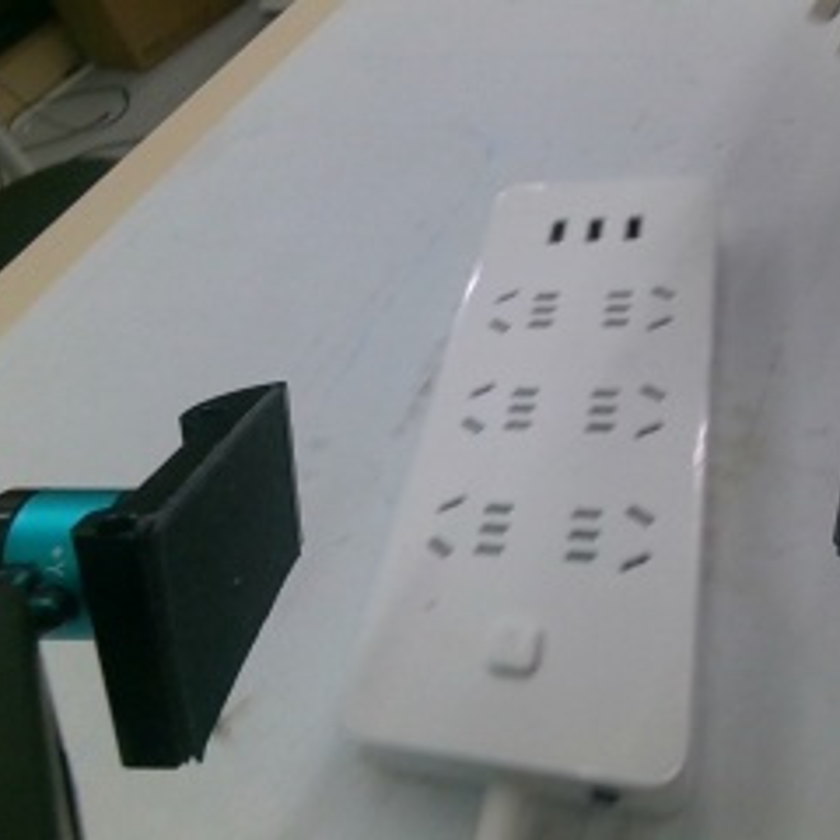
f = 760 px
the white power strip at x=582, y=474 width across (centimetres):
9
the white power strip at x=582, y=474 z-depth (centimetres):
22
